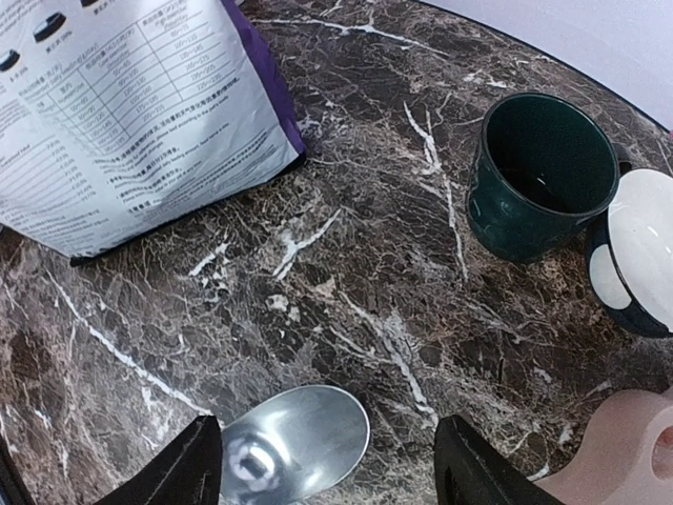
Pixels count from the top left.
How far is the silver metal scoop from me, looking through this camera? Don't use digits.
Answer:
Six inches
